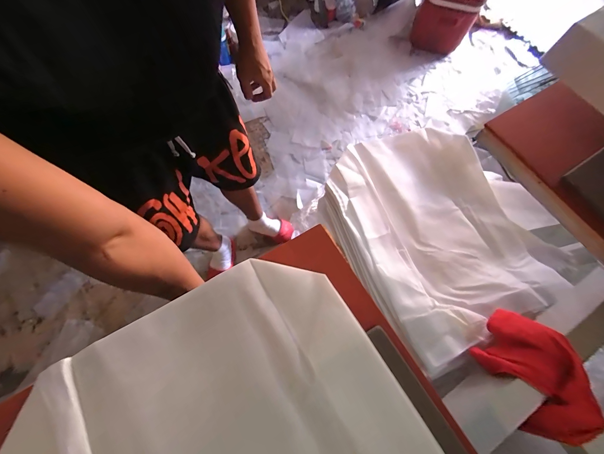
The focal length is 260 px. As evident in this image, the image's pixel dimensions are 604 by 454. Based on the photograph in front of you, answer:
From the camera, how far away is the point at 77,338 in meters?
1.050

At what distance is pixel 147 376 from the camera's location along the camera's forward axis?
239 millimetres

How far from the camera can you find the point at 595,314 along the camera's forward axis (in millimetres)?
409

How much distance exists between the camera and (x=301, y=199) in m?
1.321

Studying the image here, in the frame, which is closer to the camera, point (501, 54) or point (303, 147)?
point (303, 147)

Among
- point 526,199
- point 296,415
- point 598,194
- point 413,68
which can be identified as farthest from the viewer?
point 413,68

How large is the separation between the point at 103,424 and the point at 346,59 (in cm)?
200.2

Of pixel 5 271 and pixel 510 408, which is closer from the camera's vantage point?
pixel 510 408

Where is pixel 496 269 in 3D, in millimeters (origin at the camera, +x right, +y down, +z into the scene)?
(392, 86, 519)

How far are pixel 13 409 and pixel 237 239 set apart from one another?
0.970m

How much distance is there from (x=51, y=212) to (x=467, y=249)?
65.3cm

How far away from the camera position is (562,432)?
0.314 metres

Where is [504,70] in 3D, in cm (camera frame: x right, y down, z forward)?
(130.5, -101.1, 166.1)

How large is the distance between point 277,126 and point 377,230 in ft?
3.913

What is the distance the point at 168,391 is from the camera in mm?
236

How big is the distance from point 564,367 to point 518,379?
5.2cm

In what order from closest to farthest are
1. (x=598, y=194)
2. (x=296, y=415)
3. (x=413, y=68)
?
(x=296, y=415), (x=598, y=194), (x=413, y=68)

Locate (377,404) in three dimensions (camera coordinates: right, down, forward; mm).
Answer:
(68, 162, 234)

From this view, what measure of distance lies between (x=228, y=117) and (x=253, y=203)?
433mm

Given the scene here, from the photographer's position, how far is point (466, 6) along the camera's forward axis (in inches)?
57.31

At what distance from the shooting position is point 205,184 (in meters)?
1.344

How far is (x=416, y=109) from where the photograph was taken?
62.72 inches

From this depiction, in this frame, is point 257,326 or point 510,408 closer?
point 257,326
